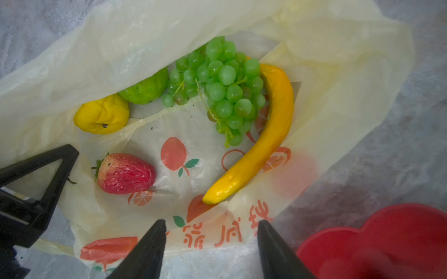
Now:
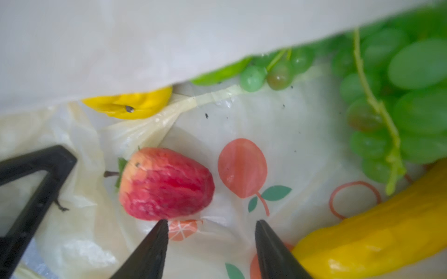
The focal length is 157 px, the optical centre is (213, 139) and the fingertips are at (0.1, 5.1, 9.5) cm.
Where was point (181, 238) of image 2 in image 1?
[143, 203]
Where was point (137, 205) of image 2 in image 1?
[110, 186]
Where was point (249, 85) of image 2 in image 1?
[166, 103]
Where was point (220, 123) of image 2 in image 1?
[159, 131]
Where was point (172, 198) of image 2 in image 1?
[130, 182]
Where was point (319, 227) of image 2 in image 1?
[217, 178]
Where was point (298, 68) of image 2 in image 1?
[189, 94]
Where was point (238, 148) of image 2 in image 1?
[170, 143]
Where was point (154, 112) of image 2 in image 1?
[119, 129]
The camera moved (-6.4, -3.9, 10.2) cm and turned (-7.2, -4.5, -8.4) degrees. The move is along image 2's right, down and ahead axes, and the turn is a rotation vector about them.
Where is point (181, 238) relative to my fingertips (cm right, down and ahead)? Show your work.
Same point in image 1: (143, 203)
Lens distortion: small
Without the rotation = (143, 203) rotated by (7.2, 4.5, 8.4) degrees = (153, 170)
Shift in y = 170 - 238 = -68 px
Pixels from centre = 170 - 139 = 31 px
Depth = (focal length * move down - pixels from centre * move ahead) / shift = (157 * (-3.9) - 31 * 10.2) / (-68) = (-612.3 - 316.2) / (-68) = -928.5 / (-68) = 13.7 cm
Right of the camera ≈ -2.8 cm
Down from the camera ≈ 8.1 cm
From the fingertips = (right, down, depth) - fingertips = (-2.8, 8.1, 13.7) - (0.1, 5.1, 9.5) = (-2.9, 3.0, 4.2) cm
Between the fingers? no
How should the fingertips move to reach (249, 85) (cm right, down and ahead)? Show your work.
Same point in image 1: (166, 103)
Lens distortion: small
Without the rotation = (166, 103) rotated by (7.2, 4.5, 8.4) degrees = (185, 77)
Shift in x = 185 - 249 = -64 px
Pixels from centre = 185 - 213 = -28 px
Depth = (focal length * move right - pixels from centre * move ahead) / shift = (157 * (-6.4) - (-28) * 10.2) / (-64) = (-1004.8 - (-285.6)) / (-64) = -719.2 / (-64) = 11.2 cm
Right of the camera ≈ 2.6 cm
Down from the camera ≈ -3.6 cm
From the fingertips = (right, down, depth) - fingertips = (2.6, -3.6, 11.2) - (0.1, 5.1, 9.5) = (2.5, -8.7, 1.7) cm
Between the fingers? no
